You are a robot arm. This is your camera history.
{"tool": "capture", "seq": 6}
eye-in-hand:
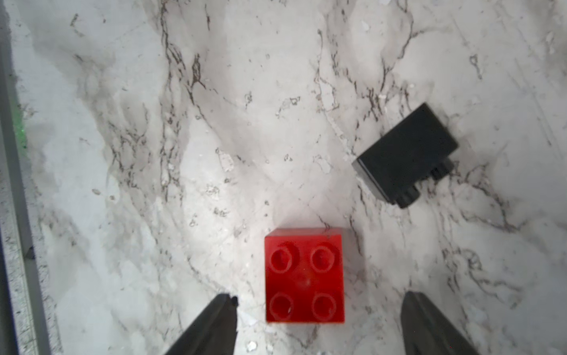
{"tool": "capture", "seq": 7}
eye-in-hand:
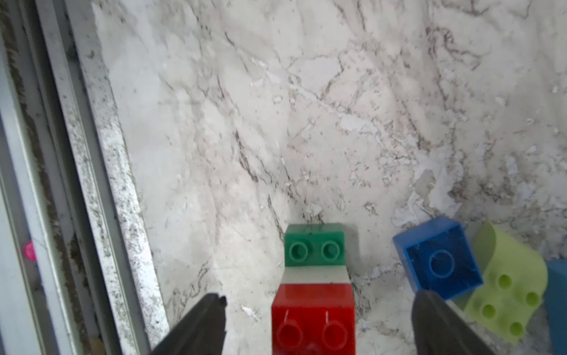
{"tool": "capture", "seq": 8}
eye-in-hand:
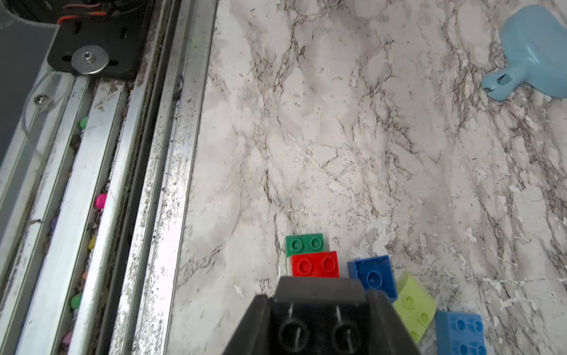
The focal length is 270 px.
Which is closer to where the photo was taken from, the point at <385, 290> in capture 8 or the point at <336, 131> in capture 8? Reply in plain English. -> Between the point at <385, 290> in capture 8 and the point at <336, 131> in capture 8, the one closer to the camera is the point at <385, 290> in capture 8.
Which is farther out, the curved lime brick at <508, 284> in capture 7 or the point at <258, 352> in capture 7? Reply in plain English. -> Of the curved lime brick at <508, 284> in capture 7 and the point at <258, 352> in capture 7, the more distant from the viewpoint is the point at <258, 352> in capture 7.
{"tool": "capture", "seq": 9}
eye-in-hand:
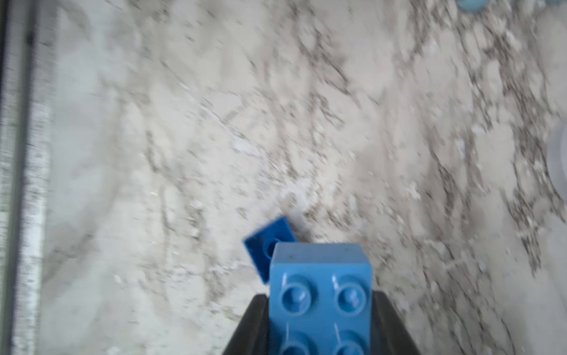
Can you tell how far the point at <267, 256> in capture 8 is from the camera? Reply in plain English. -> The z-distance from the camera to the point at <267, 256> in capture 8 is 0.238 m.
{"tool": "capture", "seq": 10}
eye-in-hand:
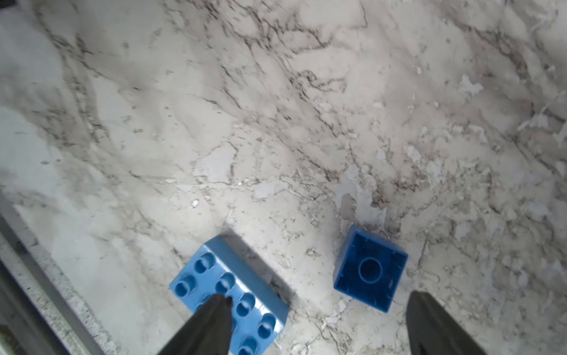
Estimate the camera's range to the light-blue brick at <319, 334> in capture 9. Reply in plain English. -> The scene depth at the light-blue brick at <319, 334> in capture 9 is 0.081 m.
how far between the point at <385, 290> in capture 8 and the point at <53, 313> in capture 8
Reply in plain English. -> Measured in 3D, the distance from the point at <385, 290> in capture 8 to the point at <53, 313> in capture 8 is 0.245 m.
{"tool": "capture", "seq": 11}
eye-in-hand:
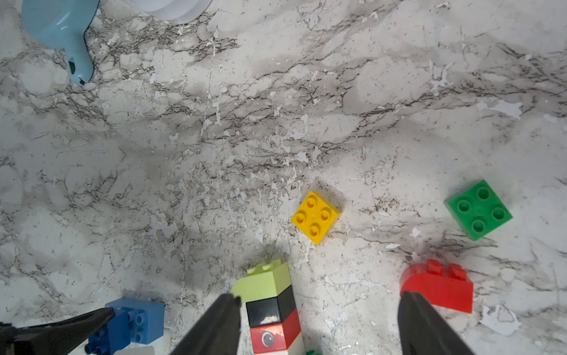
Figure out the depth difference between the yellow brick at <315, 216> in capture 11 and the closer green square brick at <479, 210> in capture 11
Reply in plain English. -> How much farther the yellow brick at <315, 216> in capture 11 is than the green square brick at <479, 210> in capture 11 from the camera: 0.051 m.
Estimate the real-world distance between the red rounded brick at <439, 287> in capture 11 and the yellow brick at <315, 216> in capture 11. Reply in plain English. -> Going straight from the red rounded brick at <439, 287> in capture 11 to the yellow brick at <315, 216> in capture 11 covers 0.106 m.
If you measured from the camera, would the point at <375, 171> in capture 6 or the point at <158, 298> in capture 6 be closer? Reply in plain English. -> Of the point at <375, 171> in capture 6 and the point at <158, 298> in capture 6, nearest the camera position is the point at <375, 171> in capture 6.
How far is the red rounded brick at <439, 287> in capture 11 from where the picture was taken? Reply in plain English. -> Seen from the camera, the red rounded brick at <439, 287> in capture 11 lies at a depth of 0.186 m.
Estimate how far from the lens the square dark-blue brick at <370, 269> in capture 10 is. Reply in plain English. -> The distance from the camera to the square dark-blue brick at <370, 269> in capture 10 is 0.148 m.
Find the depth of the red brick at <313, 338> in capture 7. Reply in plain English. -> In camera coordinates, the red brick at <313, 338> in capture 7 has a depth of 0.102 m.
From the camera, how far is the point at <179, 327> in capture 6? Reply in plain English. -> The distance between the lens and the point at <179, 327> in capture 6 is 0.141 m.
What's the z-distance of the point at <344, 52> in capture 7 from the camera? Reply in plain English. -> The distance from the camera to the point at <344, 52> in capture 7 comes out to 0.153 m.
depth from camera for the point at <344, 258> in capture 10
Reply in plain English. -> The camera sees the point at <344, 258> in capture 10 at a depth of 0.146 m.
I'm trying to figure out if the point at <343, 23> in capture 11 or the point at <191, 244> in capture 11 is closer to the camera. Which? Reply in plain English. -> For the point at <343, 23> in capture 11 versus the point at <191, 244> in capture 11, closer to the camera is the point at <343, 23> in capture 11.
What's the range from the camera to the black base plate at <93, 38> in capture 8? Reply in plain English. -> In camera coordinates, the black base plate at <93, 38> in capture 8 has a depth of 0.270 m.
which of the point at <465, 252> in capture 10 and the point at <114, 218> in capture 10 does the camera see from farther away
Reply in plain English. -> In terms of distance to the camera, between the point at <465, 252> in capture 10 and the point at <114, 218> in capture 10 the larger belongs to the point at <114, 218> in capture 10.
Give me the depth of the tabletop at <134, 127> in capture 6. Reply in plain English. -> By my estimate, the tabletop at <134, 127> in capture 6 is 0.149 m from the camera.
